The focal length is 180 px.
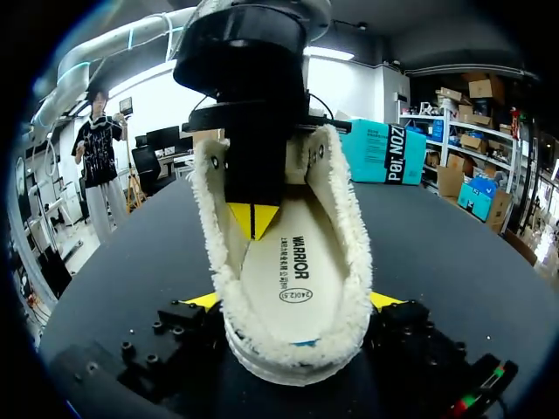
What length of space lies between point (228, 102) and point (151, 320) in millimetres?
163

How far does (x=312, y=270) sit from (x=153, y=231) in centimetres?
21.5

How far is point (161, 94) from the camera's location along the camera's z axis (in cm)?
217.1

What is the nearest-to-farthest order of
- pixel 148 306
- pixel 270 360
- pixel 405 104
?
pixel 270 360 < pixel 148 306 < pixel 405 104

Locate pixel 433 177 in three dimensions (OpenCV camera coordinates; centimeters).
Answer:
(214.8, -68.2, 210.2)

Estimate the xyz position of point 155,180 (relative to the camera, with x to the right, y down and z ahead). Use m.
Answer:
(-1.824, -0.569, 1.914)

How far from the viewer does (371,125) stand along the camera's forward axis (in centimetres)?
33.3

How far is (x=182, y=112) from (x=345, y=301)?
146.68 inches

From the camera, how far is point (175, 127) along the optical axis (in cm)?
248.9

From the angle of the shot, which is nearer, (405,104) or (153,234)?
(153,234)

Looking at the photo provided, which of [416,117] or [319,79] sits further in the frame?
[319,79]

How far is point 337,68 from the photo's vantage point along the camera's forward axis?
2325 mm

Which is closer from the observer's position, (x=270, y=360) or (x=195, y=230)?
(x=270, y=360)

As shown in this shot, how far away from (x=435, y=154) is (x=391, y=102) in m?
1.31

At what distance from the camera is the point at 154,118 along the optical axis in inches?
92.01

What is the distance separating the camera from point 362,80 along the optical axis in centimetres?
242.0

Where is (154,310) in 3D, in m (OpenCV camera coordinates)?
(-0.100, 0.064, 0.094)

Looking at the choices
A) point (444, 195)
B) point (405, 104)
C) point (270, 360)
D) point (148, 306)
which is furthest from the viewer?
point (405, 104)

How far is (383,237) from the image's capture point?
0.614 ft

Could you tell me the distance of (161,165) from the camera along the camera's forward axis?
2.08 meters

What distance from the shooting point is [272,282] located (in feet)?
0.35

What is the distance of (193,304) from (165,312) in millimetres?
16

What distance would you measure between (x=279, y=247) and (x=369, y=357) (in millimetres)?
99
